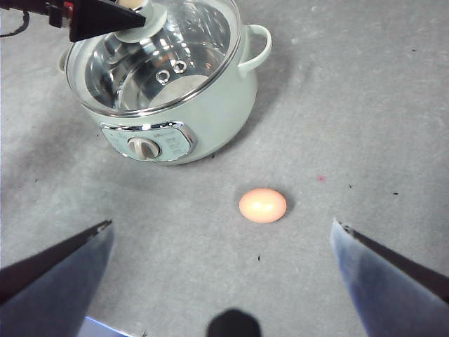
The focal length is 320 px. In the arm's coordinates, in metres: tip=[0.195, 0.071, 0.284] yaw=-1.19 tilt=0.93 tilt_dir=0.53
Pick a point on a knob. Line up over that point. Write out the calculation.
Knob: at (144, 147)
Spot straight below the gripper: (276, 320)
Error right in the picture: about -0.141 m
Error up in the picture: about 0.183 m
Picture right, in the arm's axes = (cos(yaw), sin(yaw)) = (cos(-1.19), sin(-1.19)) = (0.372, -0.928)
Picture up, in the arm's axes = (-sin(yaw), cos(yaw)) = (0.928, 0.372)
Move = error right * picture right + error up * picture up = -0.141 * (0.372, -0.928) + 0.183 * (0.928, 0.372) = (0.117, 0.199) m
New position = tip + move = (0.195, 0.071) + (0.117, 0.199) = (0.312, 0.270) m
Length of the move = sqrt(0.117^2 + 0.199^2) = 0.231 m
Lined up to begin with (within 0.02 m)? 0.231 >= 0.02, so no
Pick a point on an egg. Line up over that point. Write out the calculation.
Egg: at (262, 205)
Spot straight below the gripper: (276, 320)
Error right in the picture: about -0.005 m
Error up in the picture: about 0.120 m
Picture right, in the arm's axes = (cos(yaw), sin(yaw)) = (cos(-1.19), sin(-1.19)) = (0.372, -0.928)
Picture up, in the arm's axes = (-sin(yaw), cos(yaw)) = (0.928, 0.372)
Move = error right * picture right + error up * picture up = -0.005 * (0.372, -0.928) + 0.120 * (0.928, 0.372) = (0.110, 0.049) m
New position = tip + move = (0.195, 0.071) + (0.110, 0.049) = (0.305, 0.120) m
Length of the move = sqrt(0.110^2 + 0.049^2) = 0.120 m
Lined up to begin with (within 0.02 m)? 0.120 >= 0.02, so no
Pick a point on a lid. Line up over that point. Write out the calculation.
Lid: at (123, 75)
Spot straight below the gripper: (276, 320)
Error right in the picture: about -0.192 m
Error up in the picture: about 0.315 m
Picture right, in the arm's axes = (cos(yaw), sin(yaw)) = (cos(-1.19), sin(-1.19)) = (0.372, -0.928)
Picture up, in the arm's axes = (-sin(yaw), cos(yaw)) = (0.928, 0.372)
Move = error right * picture right + error up * picture up = -0.192 * (0.372, -0.928) + 0.315 * (0.928, 0.372) = (0.221, 0.295) m
New position = tip + move = (0.195, 0.071) + (0.221, 0.295) = (0.416, 0.366) m
Length of the move = sqrt(0.221^2 + 0.295^2) = 0.369 m
Lined up to begin with (within 0.02 m)? 0.369 >= 0.02, so no
